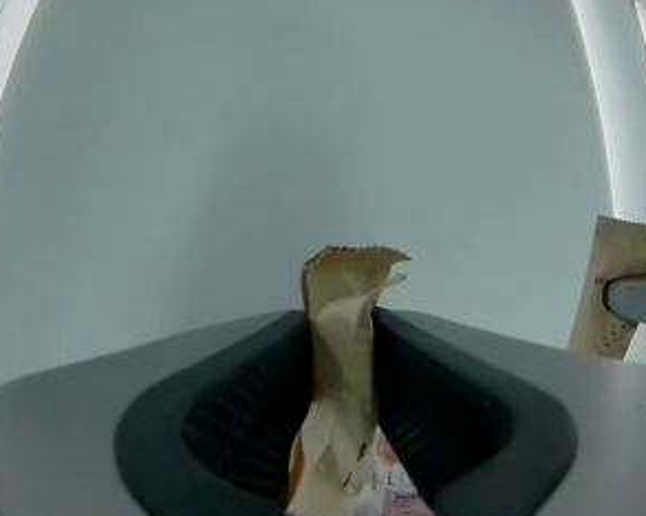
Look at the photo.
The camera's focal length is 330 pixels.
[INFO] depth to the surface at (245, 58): 494 millimeters
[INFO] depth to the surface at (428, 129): 636 millimeters
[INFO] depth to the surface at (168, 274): 484 millimeters
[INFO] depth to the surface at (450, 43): 654 millimeters
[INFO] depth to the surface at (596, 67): 917 millimeters
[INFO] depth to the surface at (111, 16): 404 millimeters
